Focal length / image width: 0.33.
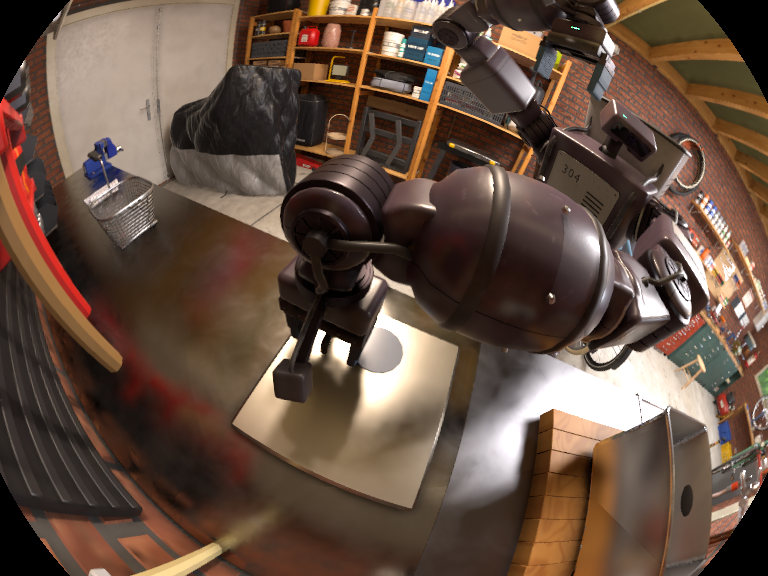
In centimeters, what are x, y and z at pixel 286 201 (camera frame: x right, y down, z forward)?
(-6.2, -5.5, 14.9)

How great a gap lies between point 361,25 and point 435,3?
34.67 inches

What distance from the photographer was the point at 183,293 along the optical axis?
0.322m

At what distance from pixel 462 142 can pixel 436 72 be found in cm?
72.0

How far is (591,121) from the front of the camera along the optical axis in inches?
17.98

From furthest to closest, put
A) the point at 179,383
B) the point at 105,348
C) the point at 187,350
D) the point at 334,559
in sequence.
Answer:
1. the point at 187,350
2. the point at 179,383
3. the point at 334,559
4. the point at 105,348

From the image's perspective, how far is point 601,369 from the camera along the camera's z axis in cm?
133.2

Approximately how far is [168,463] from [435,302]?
33.7 cm

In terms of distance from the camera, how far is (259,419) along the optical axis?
0.234m

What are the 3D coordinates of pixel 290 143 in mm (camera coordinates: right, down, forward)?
(-807, -1247, 1874)

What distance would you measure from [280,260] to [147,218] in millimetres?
389

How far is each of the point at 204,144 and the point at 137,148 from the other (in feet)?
3.261

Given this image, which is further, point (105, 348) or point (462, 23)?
point (462, 23)

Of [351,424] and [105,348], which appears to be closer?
[105,348]

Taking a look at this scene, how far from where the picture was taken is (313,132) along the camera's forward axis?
2.341 metres

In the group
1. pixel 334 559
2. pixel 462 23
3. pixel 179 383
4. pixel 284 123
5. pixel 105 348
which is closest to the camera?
pixel 105 348

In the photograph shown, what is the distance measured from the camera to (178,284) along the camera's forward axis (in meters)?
0.329

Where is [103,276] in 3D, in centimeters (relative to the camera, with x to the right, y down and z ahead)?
(-54.7, -2.2, 28.3)

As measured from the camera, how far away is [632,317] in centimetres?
13.1

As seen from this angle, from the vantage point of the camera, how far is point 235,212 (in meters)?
1.878

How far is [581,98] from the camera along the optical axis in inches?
55.08

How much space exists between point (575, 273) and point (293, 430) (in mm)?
287

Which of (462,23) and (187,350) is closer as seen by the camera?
(187,350)
